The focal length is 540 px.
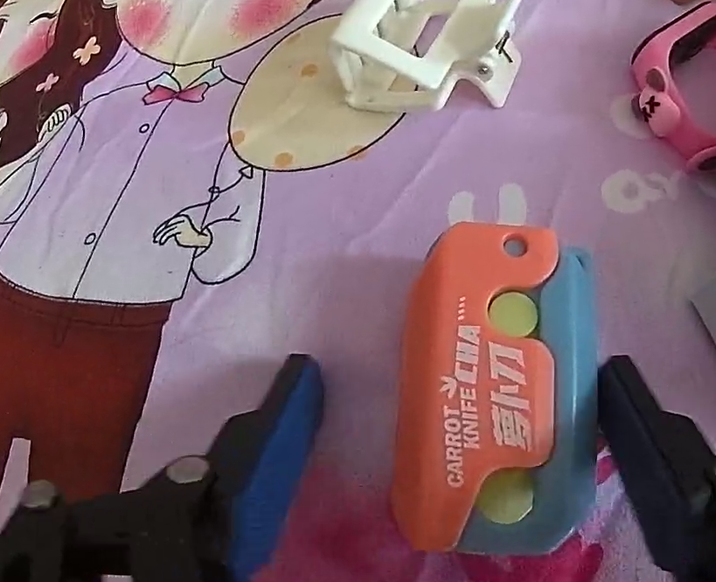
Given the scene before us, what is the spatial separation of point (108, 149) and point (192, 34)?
0.179 feet

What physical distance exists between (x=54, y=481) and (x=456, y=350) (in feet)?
0.38

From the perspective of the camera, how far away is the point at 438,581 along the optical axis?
0.10 metres

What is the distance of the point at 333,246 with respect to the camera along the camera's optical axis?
13.9cm

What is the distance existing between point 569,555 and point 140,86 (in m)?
0.20

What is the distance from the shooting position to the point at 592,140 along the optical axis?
13.8 centimetres

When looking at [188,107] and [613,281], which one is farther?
[188,107]

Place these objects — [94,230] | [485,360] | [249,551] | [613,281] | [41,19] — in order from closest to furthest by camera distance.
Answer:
[249,551]
[485,360]
[613,281]
[94,230]
[41,19]

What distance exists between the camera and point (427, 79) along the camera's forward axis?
131mm

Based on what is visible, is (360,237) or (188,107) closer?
(360,237)

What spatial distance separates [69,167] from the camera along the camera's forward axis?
0.17m

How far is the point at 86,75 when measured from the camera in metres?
0.18

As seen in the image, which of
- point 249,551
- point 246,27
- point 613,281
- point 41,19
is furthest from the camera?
point 41,19

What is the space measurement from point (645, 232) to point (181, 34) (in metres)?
0.18

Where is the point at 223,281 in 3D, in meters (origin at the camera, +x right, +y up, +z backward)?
(-0.036, 0.002, -0.140)

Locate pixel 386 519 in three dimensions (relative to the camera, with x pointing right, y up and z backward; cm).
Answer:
(0.5, -5.0, -11.1)

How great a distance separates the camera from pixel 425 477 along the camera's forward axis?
0.10 m

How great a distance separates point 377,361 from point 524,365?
3.7 centimetres

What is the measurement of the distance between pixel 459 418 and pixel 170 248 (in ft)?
0.31

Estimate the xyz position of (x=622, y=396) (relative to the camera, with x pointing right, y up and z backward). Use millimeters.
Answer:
(49, -21, -91)

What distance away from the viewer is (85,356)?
0.14m

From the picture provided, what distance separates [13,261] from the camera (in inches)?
6.11

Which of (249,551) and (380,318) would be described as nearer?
(249,551)
